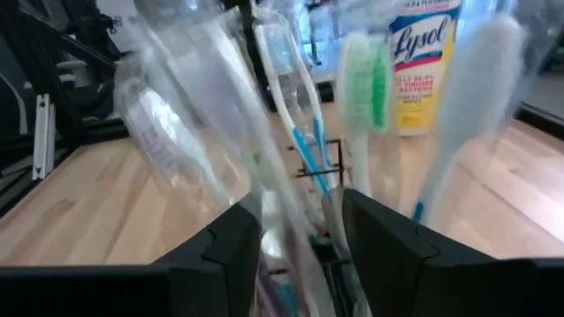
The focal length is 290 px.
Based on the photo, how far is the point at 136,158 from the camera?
47.1 centimetres

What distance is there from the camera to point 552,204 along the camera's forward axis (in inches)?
10.44

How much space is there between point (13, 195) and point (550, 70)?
366.0cm

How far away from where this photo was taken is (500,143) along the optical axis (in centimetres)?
35.9

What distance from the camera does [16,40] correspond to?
45.3cm

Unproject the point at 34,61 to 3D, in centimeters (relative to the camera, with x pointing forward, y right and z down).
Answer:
(47.0, -40.5, -15.6)

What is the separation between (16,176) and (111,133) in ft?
0.520

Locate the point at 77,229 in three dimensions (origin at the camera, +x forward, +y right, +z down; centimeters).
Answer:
(33.5, -23.7, 8.7)

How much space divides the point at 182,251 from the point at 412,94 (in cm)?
37.6

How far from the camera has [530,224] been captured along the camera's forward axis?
0.823 feet

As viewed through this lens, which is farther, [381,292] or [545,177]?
[545,177]

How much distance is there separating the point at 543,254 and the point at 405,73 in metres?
0.232

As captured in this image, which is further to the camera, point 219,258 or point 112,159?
point 112,159

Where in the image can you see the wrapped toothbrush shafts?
[274, 219]

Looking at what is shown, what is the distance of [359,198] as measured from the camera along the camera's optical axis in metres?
0.096

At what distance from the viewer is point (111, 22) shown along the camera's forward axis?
1.621m

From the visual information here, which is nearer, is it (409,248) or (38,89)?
(409,248)

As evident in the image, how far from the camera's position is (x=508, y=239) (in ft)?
0.790
